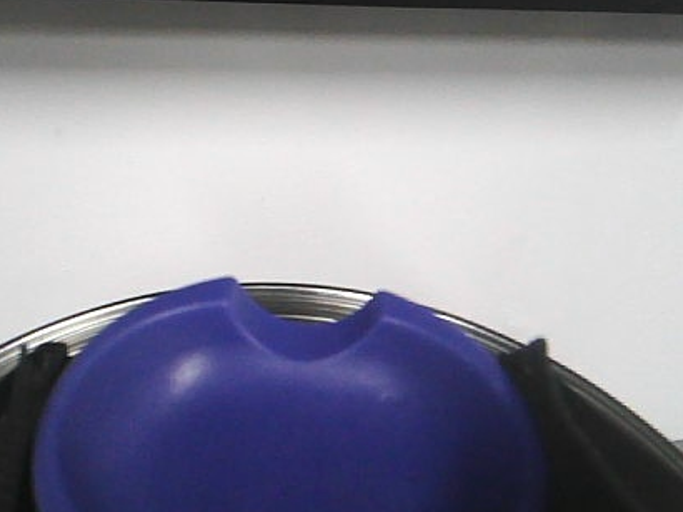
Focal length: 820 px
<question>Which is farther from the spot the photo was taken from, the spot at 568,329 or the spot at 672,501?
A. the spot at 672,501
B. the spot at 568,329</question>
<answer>B. the spot at 568,329</answer>
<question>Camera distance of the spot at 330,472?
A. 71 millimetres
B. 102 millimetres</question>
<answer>B. 102 millimetres</answer>
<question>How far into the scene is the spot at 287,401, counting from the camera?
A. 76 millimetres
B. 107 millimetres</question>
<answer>B. 107 millimetres</answer>
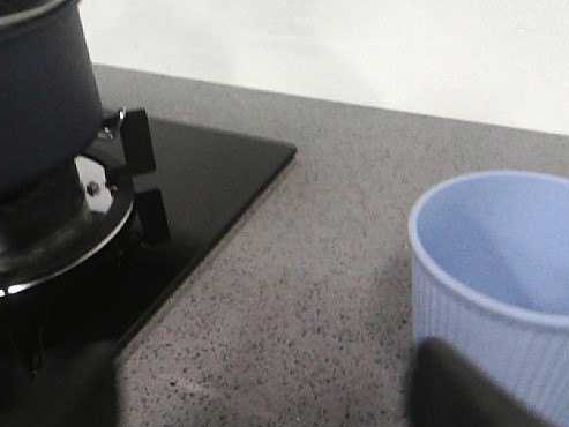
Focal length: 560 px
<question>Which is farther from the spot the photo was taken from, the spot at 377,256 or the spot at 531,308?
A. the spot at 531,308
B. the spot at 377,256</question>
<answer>B. the spot at 377,256</answer>
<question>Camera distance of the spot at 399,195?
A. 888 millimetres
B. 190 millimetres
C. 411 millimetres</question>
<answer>C. 411 millimetres</answer>
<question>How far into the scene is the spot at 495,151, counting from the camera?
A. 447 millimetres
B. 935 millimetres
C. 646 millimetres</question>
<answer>A. 447 millimetres</answer>
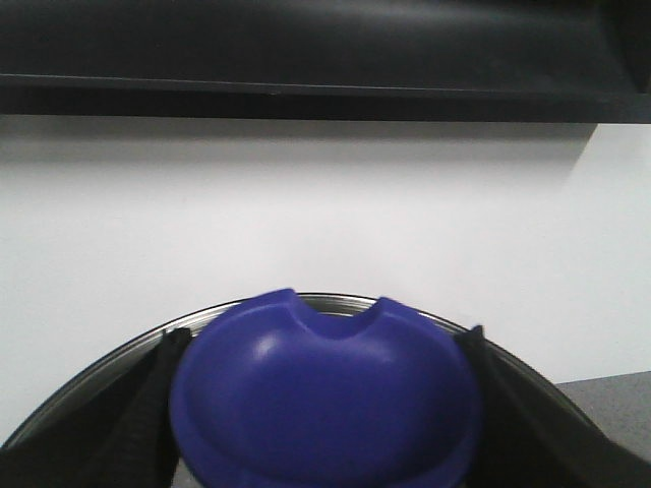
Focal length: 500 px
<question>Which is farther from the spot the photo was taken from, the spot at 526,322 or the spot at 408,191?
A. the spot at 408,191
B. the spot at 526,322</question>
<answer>B. the spot at 526,322</answer>
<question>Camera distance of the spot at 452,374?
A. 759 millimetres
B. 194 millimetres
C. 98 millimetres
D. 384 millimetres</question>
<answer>C. 98 millimetres</answer>
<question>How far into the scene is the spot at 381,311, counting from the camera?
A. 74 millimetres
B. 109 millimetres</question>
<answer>B. 109 millimetres</answer>
